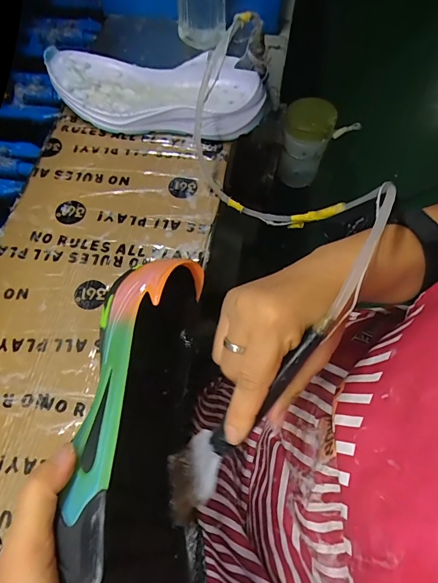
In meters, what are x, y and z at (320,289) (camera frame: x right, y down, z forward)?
(0.062, -0.001, 0.233)

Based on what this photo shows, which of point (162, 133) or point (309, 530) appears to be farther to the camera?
point (162, 133)

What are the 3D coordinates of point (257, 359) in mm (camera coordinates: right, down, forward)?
(22, 39, 216)

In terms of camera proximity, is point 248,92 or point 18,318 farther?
point 248,92

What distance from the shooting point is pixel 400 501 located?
17.9 cm

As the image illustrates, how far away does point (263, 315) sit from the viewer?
0.706 ft

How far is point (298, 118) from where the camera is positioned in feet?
1.784

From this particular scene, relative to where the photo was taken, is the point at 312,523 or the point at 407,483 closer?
the point at 407,483

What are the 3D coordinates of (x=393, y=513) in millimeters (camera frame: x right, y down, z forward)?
(82, 104, 179)

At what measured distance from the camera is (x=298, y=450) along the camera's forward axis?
1.086ft

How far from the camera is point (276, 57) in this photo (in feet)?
2.060

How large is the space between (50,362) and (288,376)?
0.251m

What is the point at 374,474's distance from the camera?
20.0 centimetres

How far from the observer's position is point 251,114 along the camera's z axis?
1.487ft

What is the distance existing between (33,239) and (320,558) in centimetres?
40.9

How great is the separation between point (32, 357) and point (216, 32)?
1.700 feet

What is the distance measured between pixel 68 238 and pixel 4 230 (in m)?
0.074

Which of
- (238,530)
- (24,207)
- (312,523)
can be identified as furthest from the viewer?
(24,207)

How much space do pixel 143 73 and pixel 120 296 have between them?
1.170 feet

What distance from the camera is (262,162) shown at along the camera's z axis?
619 millimetres

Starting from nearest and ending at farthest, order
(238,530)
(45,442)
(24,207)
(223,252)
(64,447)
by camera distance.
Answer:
(64,447)
(45,442)
(238,530)
(24,207)
(223,252)

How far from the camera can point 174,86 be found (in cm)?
49.7

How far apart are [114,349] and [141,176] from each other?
0.879 ft
